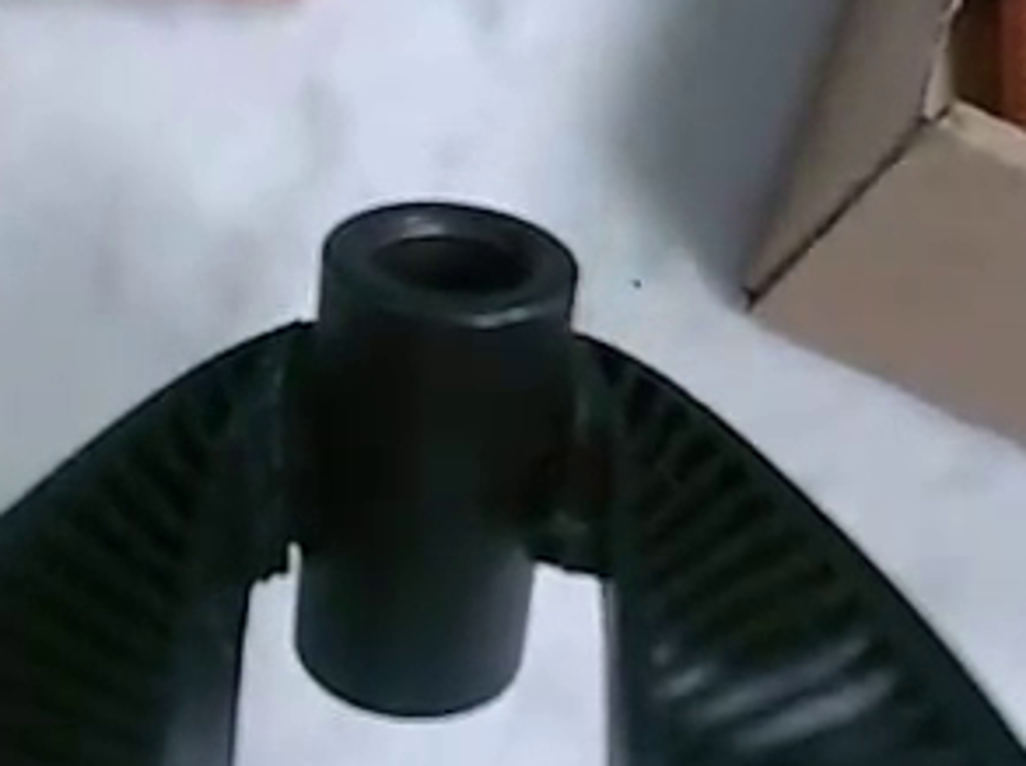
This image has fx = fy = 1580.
grip width for the sleeve: 2.5 cm
the sleeve max extent: 4.1 cm
